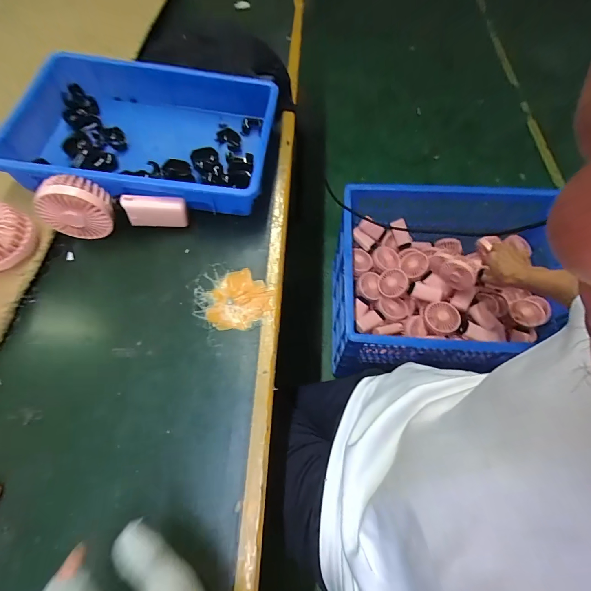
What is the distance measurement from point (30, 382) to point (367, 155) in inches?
59.85

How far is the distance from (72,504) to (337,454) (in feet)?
0.98

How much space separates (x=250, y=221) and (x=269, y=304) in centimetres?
14.3

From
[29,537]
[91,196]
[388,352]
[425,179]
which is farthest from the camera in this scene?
[425,179]

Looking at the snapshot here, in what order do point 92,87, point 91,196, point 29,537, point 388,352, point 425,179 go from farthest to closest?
point 425,179 > point 388,352 > point 92,87 > point 91,196 > point 29,537

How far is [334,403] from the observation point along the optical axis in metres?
0.51

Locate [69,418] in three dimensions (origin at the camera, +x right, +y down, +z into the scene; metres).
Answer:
(-0.253, 0.137, 0.356)

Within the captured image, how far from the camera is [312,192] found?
4.579ft

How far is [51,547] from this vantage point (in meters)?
0.31

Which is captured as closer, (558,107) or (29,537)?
(29,537)

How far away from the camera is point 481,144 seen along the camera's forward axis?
1.58m

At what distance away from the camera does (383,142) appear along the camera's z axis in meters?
1.50

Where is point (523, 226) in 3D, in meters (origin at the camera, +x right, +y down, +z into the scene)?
(0.712, -0.216, 0.996)

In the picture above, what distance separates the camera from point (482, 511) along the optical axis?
7.69 inches

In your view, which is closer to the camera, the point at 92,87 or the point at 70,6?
the point at 92,87

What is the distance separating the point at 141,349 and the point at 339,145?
1.39 metres

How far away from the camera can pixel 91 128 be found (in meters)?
0.50

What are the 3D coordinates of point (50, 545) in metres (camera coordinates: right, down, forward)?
(-0.236, 0.241, 0.307)

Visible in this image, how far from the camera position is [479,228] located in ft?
3.31

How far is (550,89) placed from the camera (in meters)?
1.64

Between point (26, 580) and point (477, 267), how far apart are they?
89.1 centimetres

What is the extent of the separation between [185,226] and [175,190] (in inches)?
2.27

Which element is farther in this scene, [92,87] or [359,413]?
[92,87]
